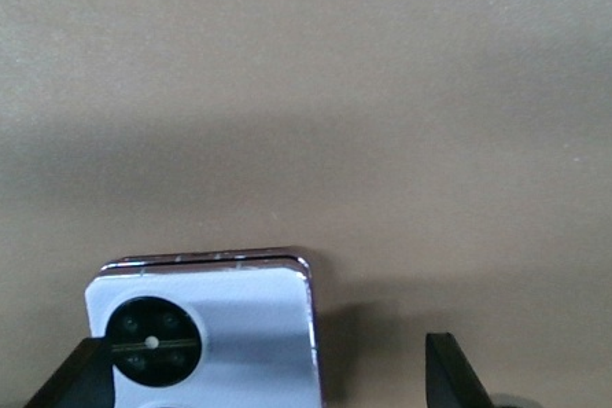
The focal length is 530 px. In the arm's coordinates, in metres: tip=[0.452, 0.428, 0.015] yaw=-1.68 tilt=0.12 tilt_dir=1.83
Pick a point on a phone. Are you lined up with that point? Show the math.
Phone: at (209, 331)
Going straight down, the gripper lands at: (271, 342)
Error right in the image ≈ -0.019 m
Error up in the image ≈ 0.003 m
Image right, in the arm's axes = (cos(yaw), sin(yaw)) = (cos(-1.68), sin(-1.68)) = (-0.109, -0.994)
Image up, in the arm's axes = (-sin(yaw), cos(yaw)) = (0.994, -0.109)
Move = error right · image right + error up · image up = -0.019 · (-0.109, -0.994) + 0.003 · (0.994, -0.109) = (0.005, 0.019) m
Target = tip + move = (0.452, 0.428) + (0.005, 0.019) = (0.457, 0.447) m
Distance to move = √(0.005² + 0.019²) = 0.01965 m
Lined up (within 0.02 m)? 0.01965 < 0.02, so yes
